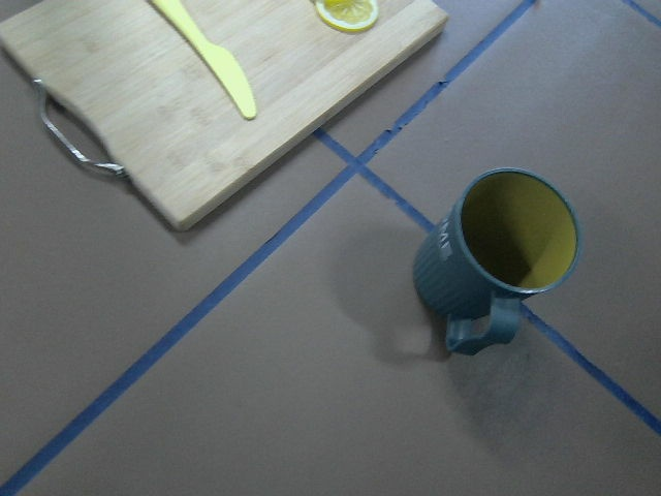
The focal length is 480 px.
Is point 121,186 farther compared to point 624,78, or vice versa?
point 624,78

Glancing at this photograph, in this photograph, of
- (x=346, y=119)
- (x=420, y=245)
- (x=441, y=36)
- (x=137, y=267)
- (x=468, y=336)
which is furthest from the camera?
(x=441, y=36)

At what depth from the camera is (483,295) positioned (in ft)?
1.001

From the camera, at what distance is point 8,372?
310mm

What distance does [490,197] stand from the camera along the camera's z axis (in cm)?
34.0

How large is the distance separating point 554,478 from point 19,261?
1.333 ft

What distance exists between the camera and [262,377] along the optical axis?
334 millimetres

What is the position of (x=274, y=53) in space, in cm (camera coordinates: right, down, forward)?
(-5.0, -17.3, 42.1)

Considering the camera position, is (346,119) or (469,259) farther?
(346,119)

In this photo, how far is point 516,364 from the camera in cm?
36.5

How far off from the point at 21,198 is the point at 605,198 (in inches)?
19.14

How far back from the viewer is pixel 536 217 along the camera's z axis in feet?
1.100

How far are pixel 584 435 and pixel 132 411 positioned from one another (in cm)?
31.9

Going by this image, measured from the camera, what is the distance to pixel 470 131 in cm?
44.2

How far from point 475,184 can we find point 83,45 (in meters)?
0.333

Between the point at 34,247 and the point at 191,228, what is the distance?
10.9 cm

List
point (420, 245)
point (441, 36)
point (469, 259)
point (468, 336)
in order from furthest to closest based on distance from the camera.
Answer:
point (441, 36), point (420, 245), point (468, 336), point (469, 259)

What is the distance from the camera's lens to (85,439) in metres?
0.302

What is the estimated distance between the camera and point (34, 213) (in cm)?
35.1

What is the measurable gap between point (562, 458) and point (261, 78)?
0.378 metres

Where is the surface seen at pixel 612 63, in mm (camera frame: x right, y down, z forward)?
(297, -197, 504)

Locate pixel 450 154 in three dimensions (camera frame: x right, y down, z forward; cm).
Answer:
(10.7, -8.6, 42.9)
